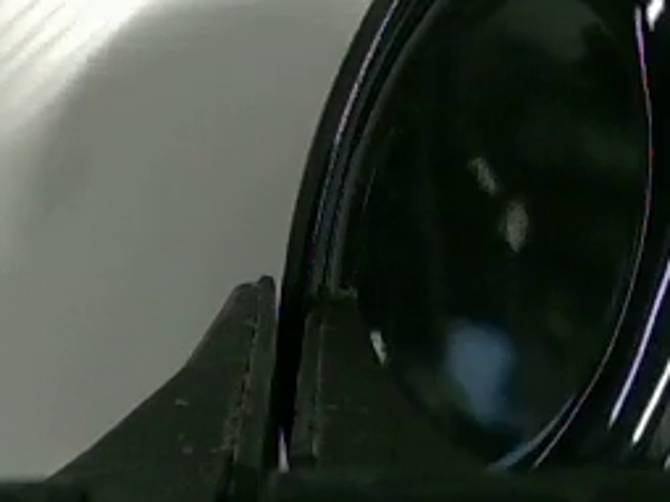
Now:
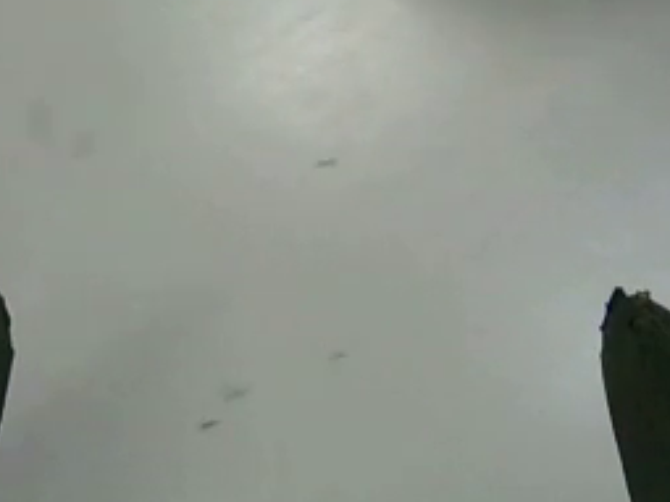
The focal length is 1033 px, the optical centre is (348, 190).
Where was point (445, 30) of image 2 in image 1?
out of view
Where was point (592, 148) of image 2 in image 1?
hidden
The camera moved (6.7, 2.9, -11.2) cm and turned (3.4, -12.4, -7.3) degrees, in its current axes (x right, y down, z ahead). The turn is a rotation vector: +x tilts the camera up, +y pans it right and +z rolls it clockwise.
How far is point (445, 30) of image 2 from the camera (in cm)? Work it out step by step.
In image 1: out of view, so can't triangulate
Estimated depth: about 37.8 cm
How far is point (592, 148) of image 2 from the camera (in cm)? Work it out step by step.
In image 1: hidden, so can't triangulate
Estimated depth: about 39.2 cm
